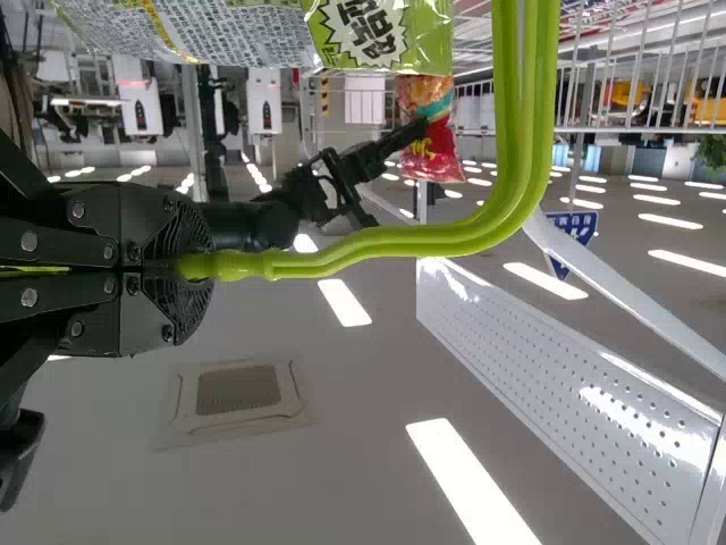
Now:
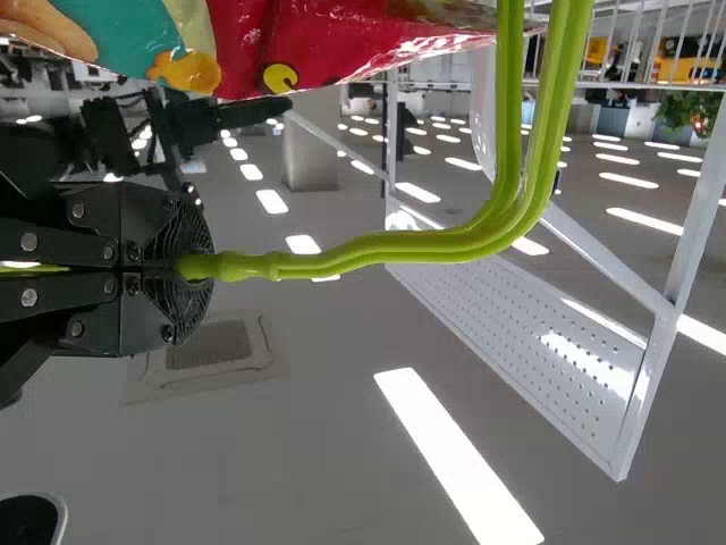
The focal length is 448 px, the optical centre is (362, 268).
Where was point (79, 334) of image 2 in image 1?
on the gripper
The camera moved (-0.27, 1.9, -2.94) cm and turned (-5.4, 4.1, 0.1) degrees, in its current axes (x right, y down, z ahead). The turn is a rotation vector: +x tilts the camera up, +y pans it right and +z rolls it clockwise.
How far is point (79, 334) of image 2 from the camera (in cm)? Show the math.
In image 1: it moves with the camera, so can't triangulate
Depth ≈ 13.8 cm
